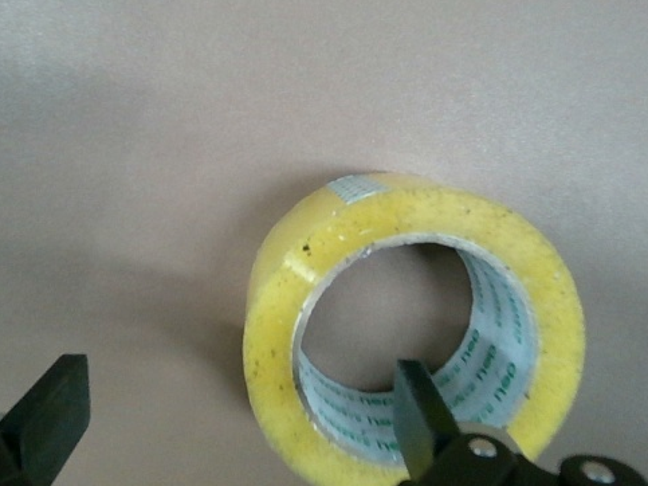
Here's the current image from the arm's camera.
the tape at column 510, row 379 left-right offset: Right: 9 cm.
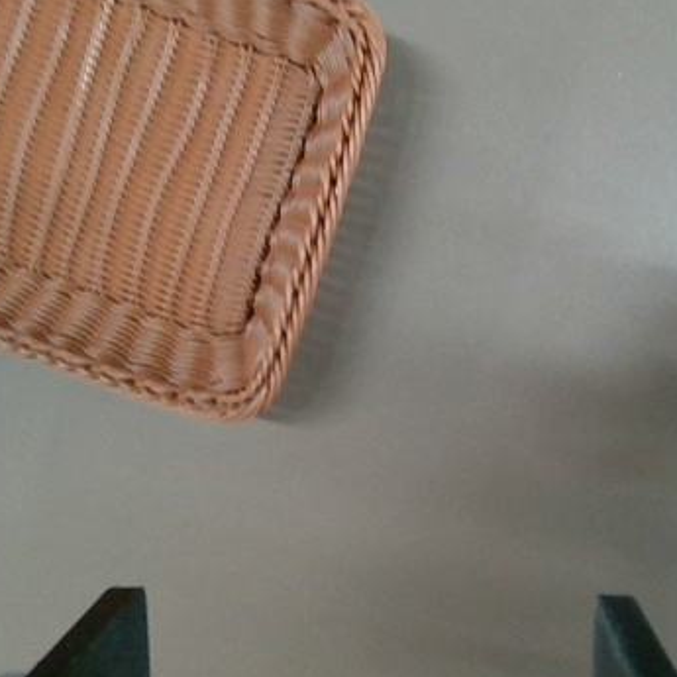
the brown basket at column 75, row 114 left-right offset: Left: 20 cm.
